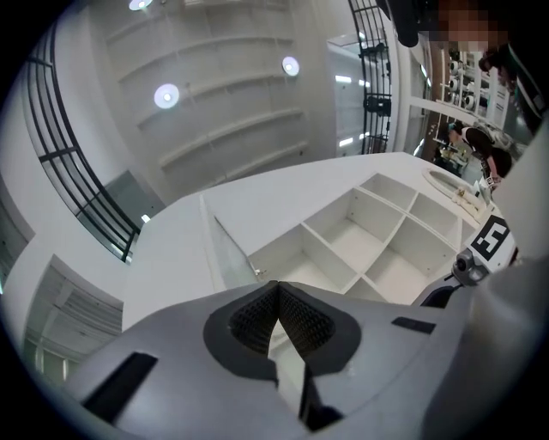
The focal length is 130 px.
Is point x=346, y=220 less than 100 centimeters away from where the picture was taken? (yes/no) yes
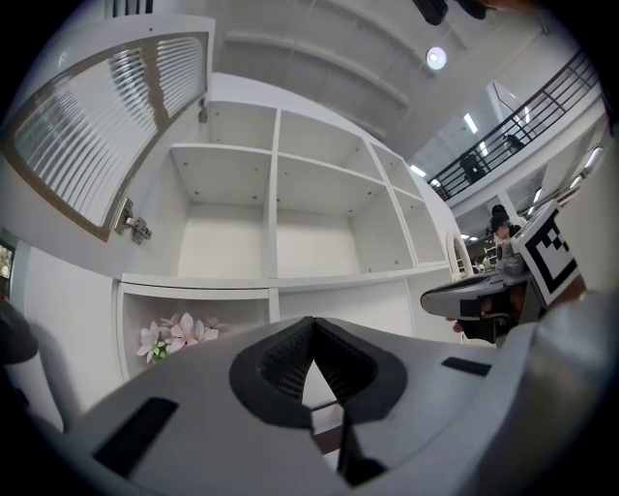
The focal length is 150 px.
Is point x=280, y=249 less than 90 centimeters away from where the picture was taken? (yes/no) yes
